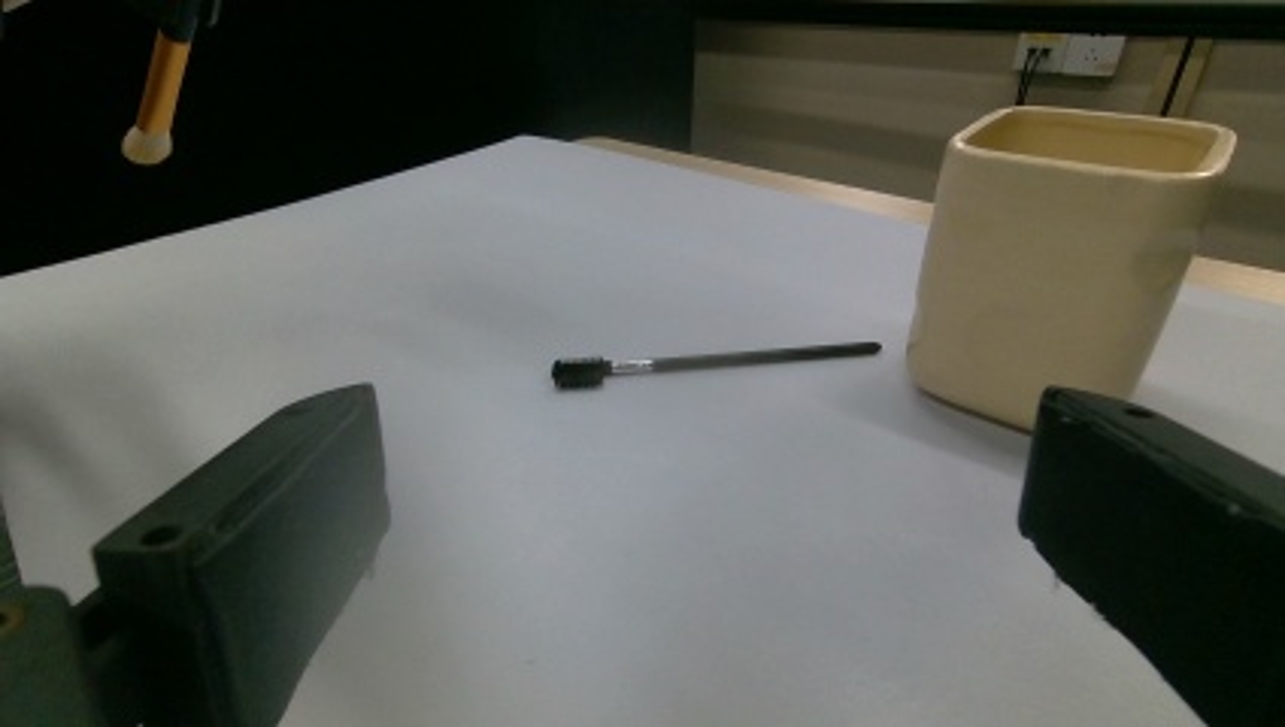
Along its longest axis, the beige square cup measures 13.3 centimeters.
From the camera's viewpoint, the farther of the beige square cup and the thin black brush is the thin black brush.
